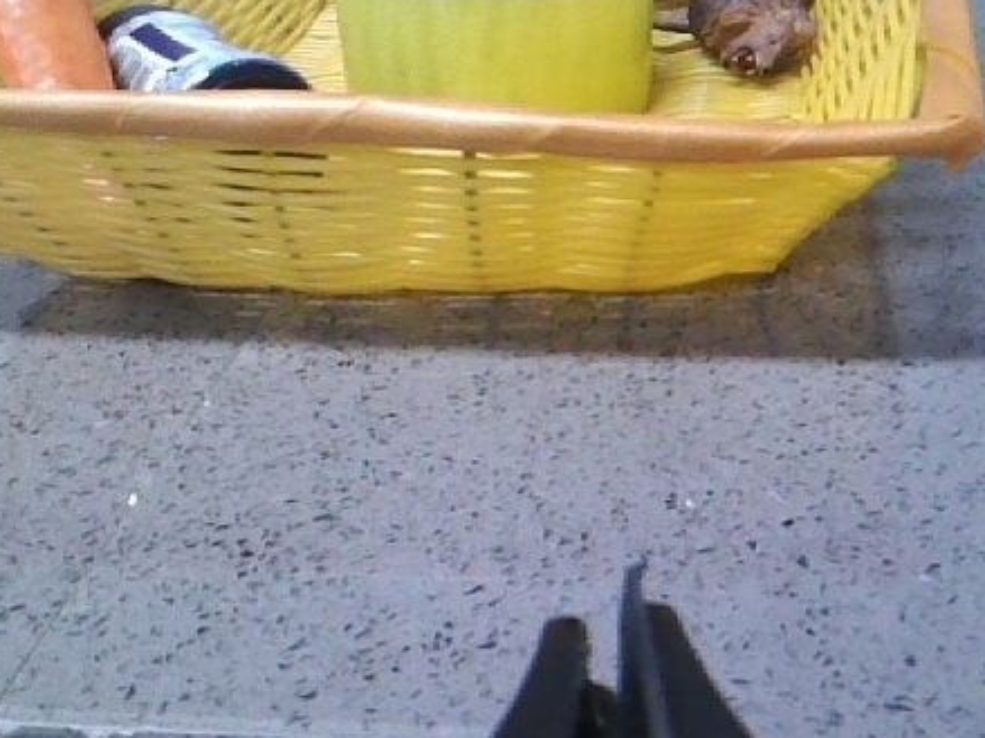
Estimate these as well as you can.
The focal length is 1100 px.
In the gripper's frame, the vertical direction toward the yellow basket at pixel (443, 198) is up.
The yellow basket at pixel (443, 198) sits 16.0 centimetres from the gripper's fingertips.
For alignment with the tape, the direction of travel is left.
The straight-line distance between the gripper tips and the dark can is 25.9 centimetres.
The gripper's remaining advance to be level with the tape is 26.3 centimetres.
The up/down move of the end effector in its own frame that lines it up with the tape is 6.0 centimetres up.
